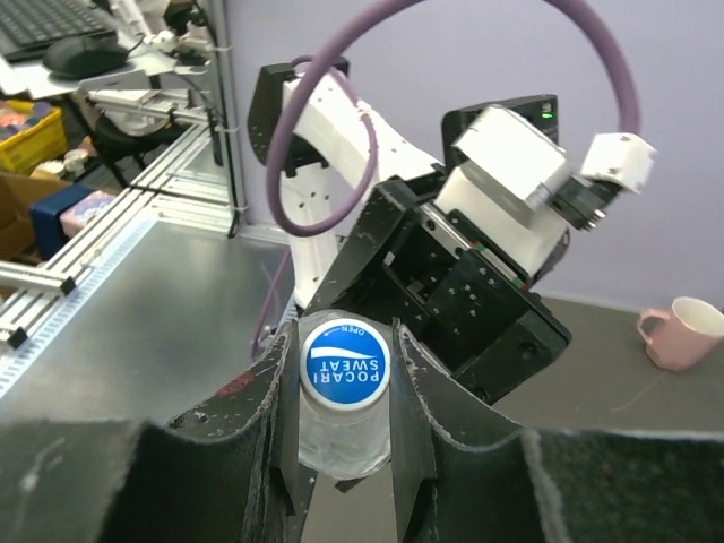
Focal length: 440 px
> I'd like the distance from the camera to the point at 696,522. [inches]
1.2
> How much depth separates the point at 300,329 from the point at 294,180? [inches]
14.5
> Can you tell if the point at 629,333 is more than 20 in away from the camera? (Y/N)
Y
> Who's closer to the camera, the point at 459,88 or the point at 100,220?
point at 459,88
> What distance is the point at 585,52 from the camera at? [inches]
24.8
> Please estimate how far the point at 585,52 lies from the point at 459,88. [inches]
7.1
